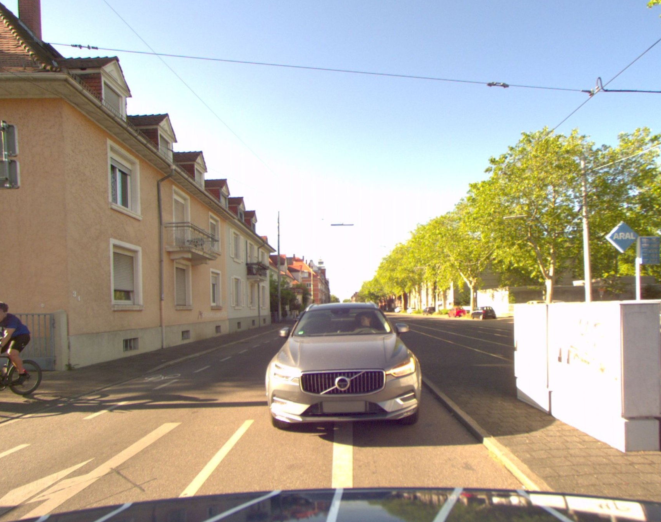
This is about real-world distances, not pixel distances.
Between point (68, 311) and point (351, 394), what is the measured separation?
364 inches

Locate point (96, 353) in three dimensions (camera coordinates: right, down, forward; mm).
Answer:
(-6832, 2724, 10176)

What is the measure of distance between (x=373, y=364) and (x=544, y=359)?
7.24ft

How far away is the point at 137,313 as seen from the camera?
12.3 meters

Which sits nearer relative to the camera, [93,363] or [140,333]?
[93,363]

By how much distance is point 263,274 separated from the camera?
28488 mm

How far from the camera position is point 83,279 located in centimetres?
1009

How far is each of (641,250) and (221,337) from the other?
2782 cm

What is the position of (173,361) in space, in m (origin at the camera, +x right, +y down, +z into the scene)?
(-5.12, 3.31, 11.28)

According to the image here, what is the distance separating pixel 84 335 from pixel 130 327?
2.11 metres

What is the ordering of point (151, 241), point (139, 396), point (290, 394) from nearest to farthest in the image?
point (290, 394)
point (139, 396)
point (151, 241)

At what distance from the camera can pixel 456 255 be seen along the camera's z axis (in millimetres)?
41870

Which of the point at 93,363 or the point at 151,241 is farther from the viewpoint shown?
the point at 151,241

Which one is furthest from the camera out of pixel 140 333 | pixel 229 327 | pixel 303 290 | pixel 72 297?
pixel 303 290

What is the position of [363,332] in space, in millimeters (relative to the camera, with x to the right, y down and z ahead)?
(562, 1236, 5938)

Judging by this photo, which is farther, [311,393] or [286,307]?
[286,307]

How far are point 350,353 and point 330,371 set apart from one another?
0.70 m

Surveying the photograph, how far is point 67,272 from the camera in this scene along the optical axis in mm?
9574

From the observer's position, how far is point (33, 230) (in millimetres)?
9611

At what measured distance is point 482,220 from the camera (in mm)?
28198

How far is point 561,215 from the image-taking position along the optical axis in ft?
91.4

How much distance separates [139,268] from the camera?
12.9 m

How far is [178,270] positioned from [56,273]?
270 inches
